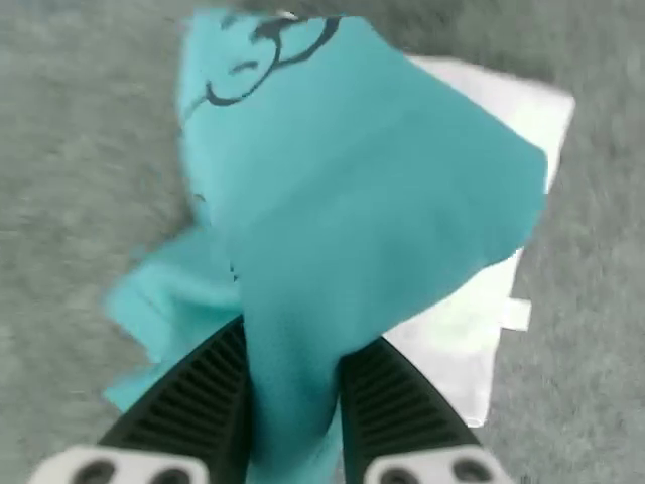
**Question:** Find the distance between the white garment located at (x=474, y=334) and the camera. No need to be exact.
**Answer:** 207 millimeters

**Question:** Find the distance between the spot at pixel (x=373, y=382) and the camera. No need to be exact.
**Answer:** 101 millimeters

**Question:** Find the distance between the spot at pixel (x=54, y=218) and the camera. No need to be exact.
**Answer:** 220 millimeters

